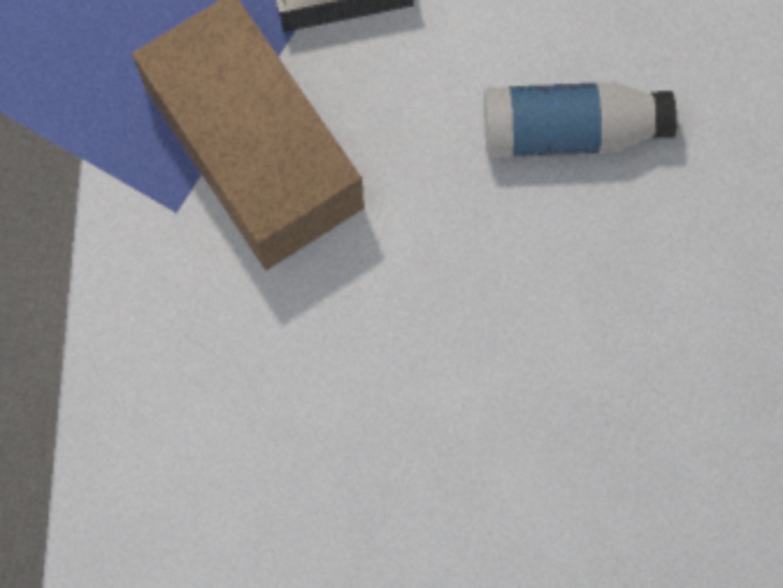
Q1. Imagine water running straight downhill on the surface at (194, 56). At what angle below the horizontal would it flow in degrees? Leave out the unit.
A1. 0

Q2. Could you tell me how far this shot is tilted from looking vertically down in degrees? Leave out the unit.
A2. 14

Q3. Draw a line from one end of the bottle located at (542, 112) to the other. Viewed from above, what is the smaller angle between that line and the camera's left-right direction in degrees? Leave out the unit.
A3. 3

